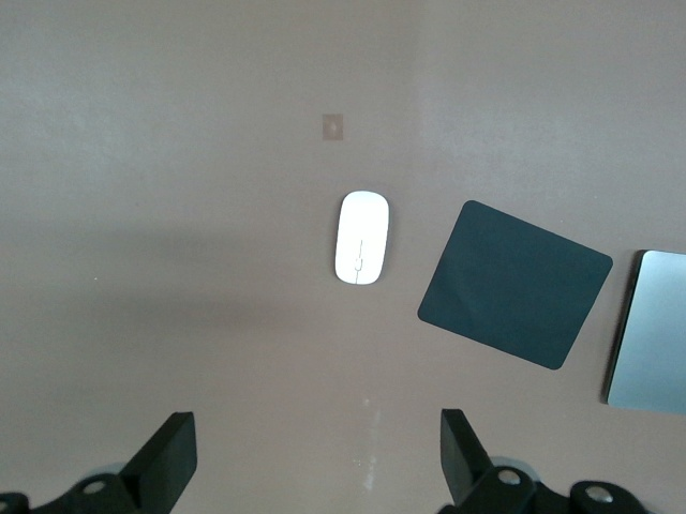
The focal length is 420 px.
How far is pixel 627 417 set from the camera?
55.6 cm

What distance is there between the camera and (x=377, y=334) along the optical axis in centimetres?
53.2

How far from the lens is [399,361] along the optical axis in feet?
1.767

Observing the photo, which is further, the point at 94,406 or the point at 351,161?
the point at 94,406

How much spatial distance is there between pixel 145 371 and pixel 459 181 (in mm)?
465

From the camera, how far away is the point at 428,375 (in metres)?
0.542

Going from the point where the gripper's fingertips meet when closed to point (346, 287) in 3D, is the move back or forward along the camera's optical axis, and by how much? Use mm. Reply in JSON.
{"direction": "forward", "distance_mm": 357}

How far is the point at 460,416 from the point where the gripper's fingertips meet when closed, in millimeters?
54

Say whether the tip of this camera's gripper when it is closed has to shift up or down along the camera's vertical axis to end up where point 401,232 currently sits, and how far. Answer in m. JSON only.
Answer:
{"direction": "up", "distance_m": 0.098}

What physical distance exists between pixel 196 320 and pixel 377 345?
23.3 cm

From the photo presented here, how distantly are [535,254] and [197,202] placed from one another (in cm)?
42.0

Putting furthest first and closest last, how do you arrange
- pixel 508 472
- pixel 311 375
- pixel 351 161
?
pixel 311 375, pixel 351 161, pixel 508 472

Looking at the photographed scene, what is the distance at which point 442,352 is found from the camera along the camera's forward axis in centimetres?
53.7

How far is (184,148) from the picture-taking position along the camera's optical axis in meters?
0.489

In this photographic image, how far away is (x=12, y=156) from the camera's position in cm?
48.8

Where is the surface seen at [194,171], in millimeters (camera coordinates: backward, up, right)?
(-494, 107, -181)

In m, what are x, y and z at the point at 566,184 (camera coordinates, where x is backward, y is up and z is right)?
(-0.501, 0.094, 0.267)

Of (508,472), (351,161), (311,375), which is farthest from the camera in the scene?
(311,375)

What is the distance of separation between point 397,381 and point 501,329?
0.493 feet

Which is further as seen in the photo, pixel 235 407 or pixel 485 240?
pixel 235 407

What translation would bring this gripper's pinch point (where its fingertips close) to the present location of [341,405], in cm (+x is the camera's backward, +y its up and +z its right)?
(-38.4, -12.8, 0.4)

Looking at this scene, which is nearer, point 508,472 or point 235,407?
point 508,472

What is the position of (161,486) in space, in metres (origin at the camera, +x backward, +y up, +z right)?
(-0.123, -0.067, -0.055)

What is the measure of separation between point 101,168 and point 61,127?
0.063m

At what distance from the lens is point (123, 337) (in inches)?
20.80

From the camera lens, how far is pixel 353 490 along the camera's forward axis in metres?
0.570

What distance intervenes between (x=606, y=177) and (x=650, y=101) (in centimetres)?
9.8
